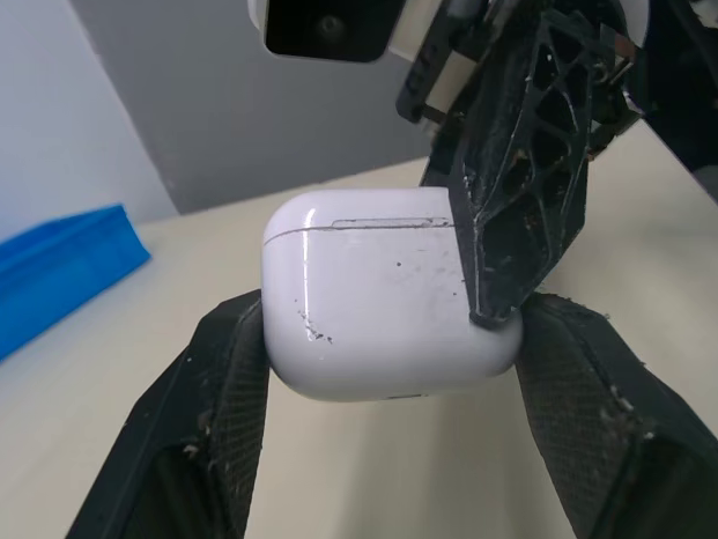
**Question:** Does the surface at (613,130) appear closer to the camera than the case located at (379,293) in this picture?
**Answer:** no

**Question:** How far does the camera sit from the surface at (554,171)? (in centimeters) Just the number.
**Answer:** 8.8

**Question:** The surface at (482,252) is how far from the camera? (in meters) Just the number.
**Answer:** 0.083

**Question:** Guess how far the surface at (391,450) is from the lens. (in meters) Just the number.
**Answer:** 0.194

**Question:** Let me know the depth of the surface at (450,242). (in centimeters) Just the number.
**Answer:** 9.1

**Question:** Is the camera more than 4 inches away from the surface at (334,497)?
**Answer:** yes

